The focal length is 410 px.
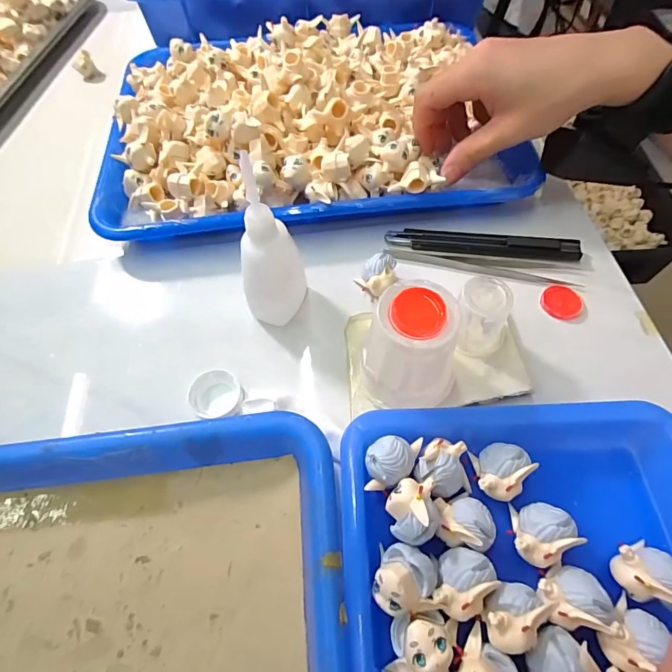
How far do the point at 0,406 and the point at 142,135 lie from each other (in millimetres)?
211

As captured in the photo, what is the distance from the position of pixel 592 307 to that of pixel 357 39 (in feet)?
0.989

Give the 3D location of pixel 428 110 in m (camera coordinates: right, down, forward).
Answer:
(0.064, -0.154, 0.282)

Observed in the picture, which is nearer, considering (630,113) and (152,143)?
(630,113)

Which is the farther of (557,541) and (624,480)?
(624,480)

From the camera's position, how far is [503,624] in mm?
163

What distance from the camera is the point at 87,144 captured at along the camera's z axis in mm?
405

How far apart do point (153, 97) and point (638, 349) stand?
40.9 cm

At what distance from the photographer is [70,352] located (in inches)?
10.53

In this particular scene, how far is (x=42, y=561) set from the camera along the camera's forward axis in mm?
203

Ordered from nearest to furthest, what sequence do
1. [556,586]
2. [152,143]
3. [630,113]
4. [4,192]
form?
[556,586]
[630,113]
[152,143]
[4,192]

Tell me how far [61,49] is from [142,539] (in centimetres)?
52.8

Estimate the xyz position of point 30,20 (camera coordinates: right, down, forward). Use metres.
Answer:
(-0.325, -0.335, 0.441)

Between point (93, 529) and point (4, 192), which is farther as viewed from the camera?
point (4, 192)

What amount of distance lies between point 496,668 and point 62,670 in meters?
0.188

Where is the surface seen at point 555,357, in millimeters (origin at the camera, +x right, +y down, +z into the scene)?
(137, 13, 254)

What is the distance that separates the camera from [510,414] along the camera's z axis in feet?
0.694

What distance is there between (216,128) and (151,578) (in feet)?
0.940

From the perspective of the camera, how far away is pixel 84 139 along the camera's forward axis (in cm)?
40.6

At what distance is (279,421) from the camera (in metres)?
0.213

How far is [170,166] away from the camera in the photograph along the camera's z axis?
31.6cm

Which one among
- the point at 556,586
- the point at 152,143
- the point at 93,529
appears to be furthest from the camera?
the point at 152,143

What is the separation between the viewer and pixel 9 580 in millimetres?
199
